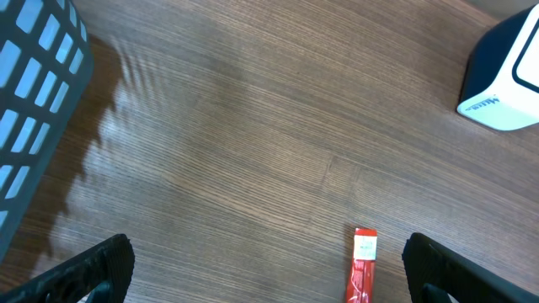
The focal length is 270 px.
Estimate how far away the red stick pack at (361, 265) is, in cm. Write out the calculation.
Physical span ≈ 2.5 cm
Endpoints: (352, 265), (374, 267)
Span in the image = sqrt((374 - 352)^2 + (267 - 265)^2) = 22 px
Distance from the camera = focal length * physical span / span in the image = 270 * 2.5 / 22 = 30.7 cm
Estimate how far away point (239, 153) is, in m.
0.299
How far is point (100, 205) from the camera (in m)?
0.268
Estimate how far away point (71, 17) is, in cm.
20.8
